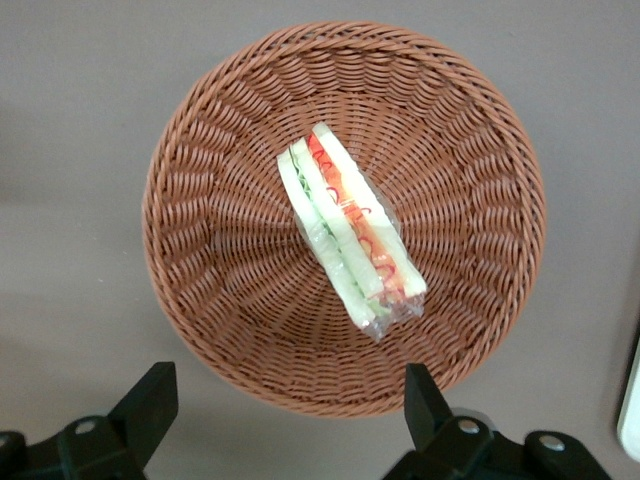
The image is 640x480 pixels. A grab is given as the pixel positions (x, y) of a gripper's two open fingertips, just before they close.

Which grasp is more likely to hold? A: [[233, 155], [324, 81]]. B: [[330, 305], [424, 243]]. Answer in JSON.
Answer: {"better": "B", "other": "misses"}

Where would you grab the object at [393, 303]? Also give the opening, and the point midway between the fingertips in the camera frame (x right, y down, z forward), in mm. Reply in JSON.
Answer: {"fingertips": [[305, 291], [433, 218]], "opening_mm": 89, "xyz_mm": [27, 7, 235]}

